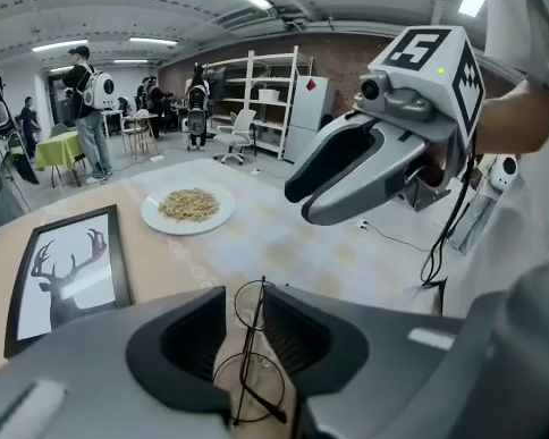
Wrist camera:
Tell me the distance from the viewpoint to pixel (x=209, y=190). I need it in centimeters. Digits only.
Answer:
29.6
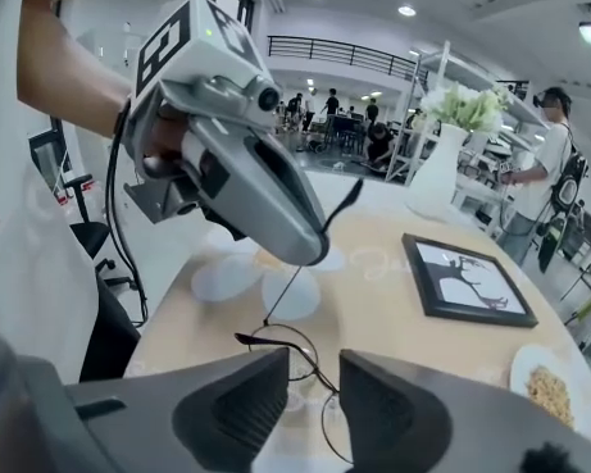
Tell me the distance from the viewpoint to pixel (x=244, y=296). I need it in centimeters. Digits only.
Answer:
18.3
